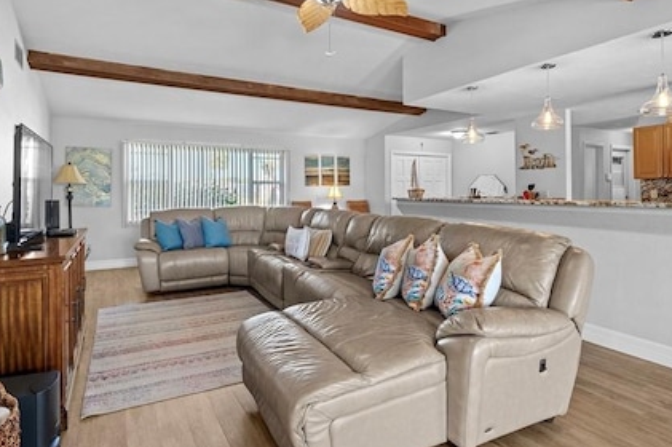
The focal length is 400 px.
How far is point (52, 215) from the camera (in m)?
3.482
